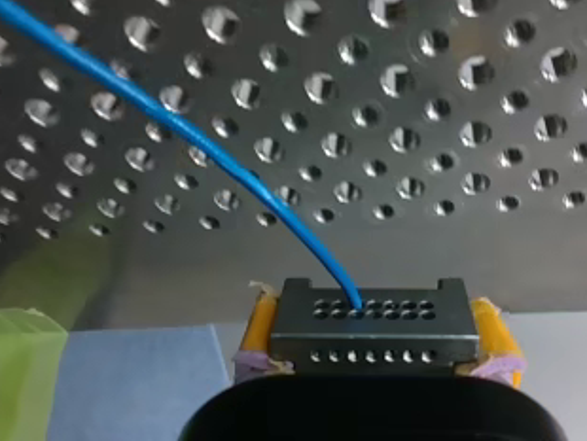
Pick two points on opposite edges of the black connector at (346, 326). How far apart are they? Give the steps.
Real size ≈ 4.0 cm
Endpoints: (271, 326), (476, 326)
Apparent size = 476 − 271 = 205 px
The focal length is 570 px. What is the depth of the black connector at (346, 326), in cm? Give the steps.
Depth = focal length × real size ÷ apparent size = 570 × 4.0 ÷ 205 = 11.1 cm
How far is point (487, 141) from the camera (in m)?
0.162
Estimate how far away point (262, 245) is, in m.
0.203
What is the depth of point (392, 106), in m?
0.154
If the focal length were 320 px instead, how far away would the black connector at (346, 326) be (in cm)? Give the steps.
Depth = focal length × real size ÷ apparent size = 320 × 4.0 ÷ 205 = 6.2 cm
